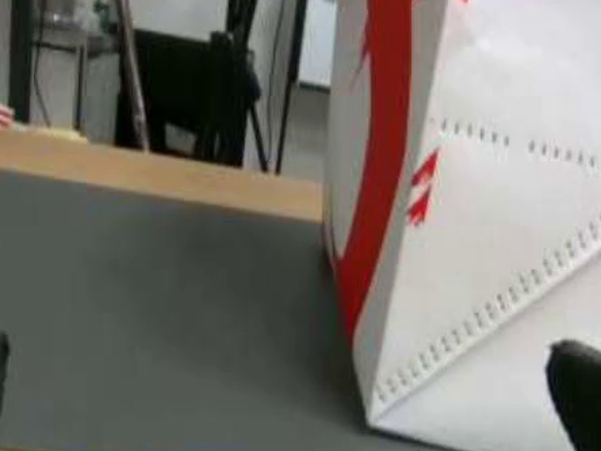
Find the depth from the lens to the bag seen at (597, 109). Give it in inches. About 9.7 inches.
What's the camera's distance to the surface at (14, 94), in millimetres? About 1406 millimetres.
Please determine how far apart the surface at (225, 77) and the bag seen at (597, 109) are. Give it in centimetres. About 213.4 centimetres.
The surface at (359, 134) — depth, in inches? About 12.9 inches.
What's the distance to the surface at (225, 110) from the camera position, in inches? About 93.1 inches.
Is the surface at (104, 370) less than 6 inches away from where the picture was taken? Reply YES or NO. NO.
